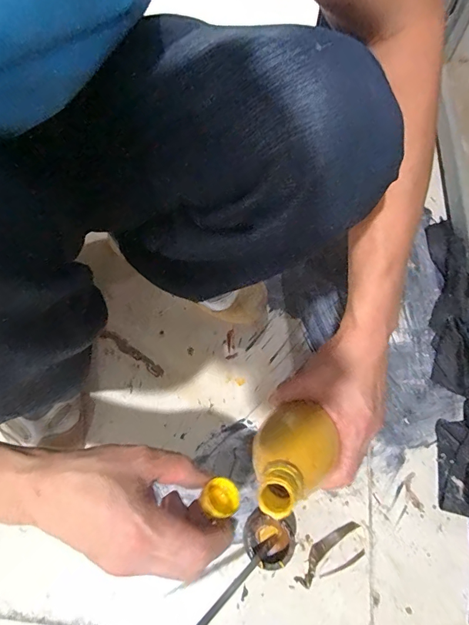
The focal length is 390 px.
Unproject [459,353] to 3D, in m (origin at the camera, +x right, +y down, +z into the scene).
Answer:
(0.313, 0.057, 0.548)

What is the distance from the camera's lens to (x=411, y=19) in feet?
0.87

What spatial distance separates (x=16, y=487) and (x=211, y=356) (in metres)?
0.33

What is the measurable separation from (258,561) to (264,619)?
0.277 ft

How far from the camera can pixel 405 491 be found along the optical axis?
506mm

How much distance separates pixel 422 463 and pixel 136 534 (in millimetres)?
417

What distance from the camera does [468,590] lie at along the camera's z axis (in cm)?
46.4

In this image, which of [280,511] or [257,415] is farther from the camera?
[257,415]

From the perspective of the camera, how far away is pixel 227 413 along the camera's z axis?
1.781 ft

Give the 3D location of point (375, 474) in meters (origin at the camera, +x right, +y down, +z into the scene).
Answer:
(0.184, 0.212, 0.513)

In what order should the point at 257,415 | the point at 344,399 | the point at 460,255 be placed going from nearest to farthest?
the point at 344,399 < the point at 257,415 < the point at 460,255

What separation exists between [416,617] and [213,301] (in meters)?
0.45

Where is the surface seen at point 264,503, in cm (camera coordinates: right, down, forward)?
(2.1, 13.5, 27.9)

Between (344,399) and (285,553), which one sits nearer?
(344,399)

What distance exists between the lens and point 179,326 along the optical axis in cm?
59.6

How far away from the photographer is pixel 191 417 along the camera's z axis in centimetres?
54.0

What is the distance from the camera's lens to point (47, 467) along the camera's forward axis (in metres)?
0.27

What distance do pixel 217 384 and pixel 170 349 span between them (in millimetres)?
88

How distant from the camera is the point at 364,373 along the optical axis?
1.170ft

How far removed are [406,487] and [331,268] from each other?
32.6 centimetres

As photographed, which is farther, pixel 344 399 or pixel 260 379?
pixel 260 379

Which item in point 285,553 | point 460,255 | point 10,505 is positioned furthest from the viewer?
point 460,255

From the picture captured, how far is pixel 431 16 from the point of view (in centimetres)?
26.9
